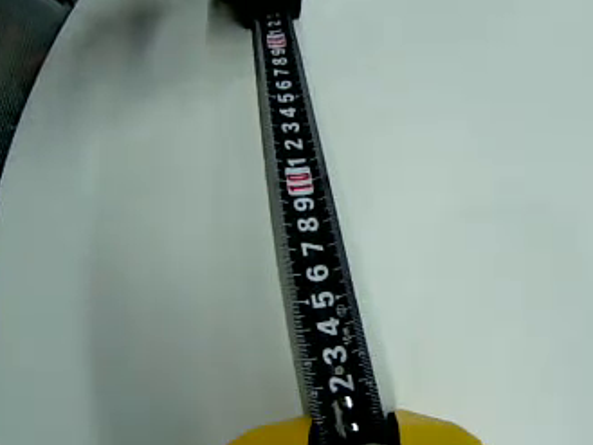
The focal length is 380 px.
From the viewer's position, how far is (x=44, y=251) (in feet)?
0.576

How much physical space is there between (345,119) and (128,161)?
0.377ft

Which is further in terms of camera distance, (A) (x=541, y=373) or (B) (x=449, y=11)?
(B) (x=449, y=11)

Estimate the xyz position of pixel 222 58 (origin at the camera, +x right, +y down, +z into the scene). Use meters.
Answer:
(-0.047, -0.098, 0.214)

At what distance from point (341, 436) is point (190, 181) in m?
0.128

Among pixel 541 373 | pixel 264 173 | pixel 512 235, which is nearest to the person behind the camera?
pixel 541 373

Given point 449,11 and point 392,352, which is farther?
point 449,11

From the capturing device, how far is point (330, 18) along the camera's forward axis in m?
0.216

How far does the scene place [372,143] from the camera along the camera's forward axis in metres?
0.169

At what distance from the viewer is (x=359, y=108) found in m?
0.179

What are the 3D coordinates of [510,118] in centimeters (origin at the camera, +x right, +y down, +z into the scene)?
(10.6, -5.4, 16.6)

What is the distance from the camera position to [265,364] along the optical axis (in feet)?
0.443

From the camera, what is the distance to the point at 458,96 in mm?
175

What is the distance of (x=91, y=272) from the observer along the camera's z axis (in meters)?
0.164

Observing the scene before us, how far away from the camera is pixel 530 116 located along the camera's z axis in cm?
16.4

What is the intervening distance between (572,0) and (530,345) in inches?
11.04

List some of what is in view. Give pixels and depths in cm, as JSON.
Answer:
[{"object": "blade", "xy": [309, 226], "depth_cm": 14.1}]

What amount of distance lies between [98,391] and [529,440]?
0.578 feet
